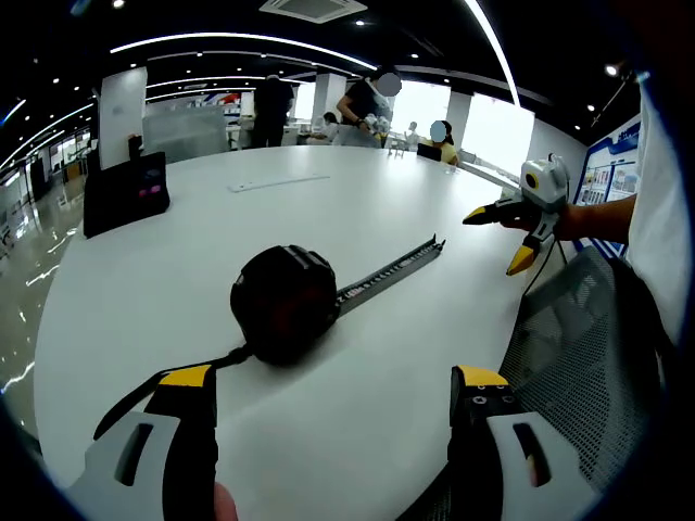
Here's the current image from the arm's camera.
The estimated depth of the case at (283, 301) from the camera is 14.5 centimeters.
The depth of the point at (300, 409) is 15.4 centimeters.
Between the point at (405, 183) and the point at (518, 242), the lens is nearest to the point at (518, 242).
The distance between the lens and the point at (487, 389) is 7.4 centimeters.
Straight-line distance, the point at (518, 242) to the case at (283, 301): 66.7 centimeters.
